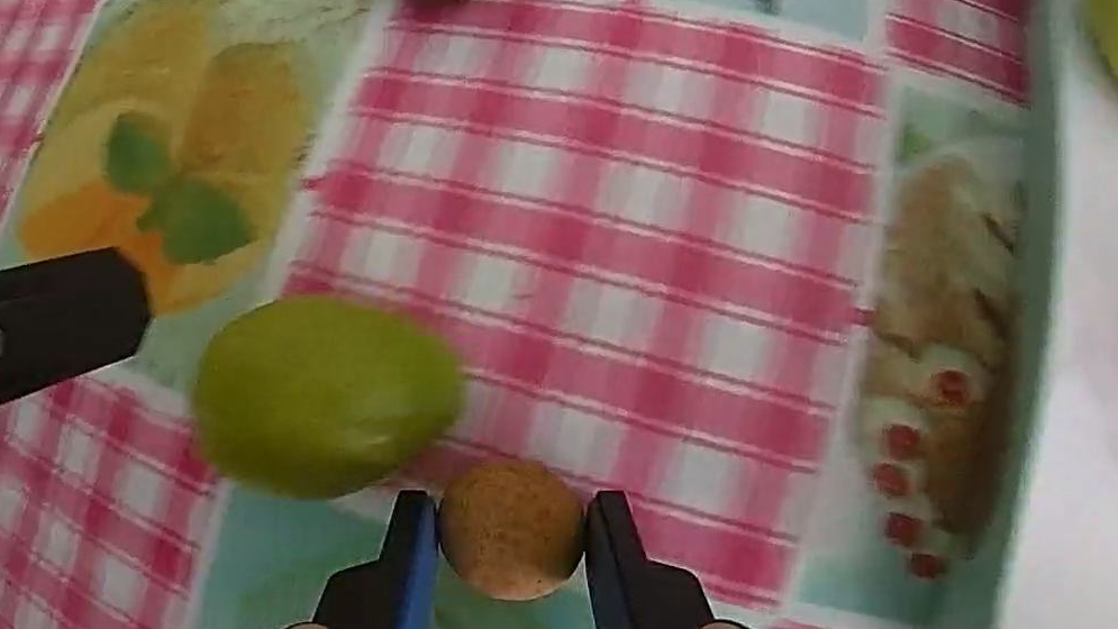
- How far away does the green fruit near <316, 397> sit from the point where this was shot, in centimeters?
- approx. 11.6 centimeters
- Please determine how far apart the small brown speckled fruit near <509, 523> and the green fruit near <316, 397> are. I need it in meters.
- approx. 0.039 meters
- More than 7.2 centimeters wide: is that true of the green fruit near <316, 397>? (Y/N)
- N
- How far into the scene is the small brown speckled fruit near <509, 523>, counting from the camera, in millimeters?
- approx. 110 millimeters
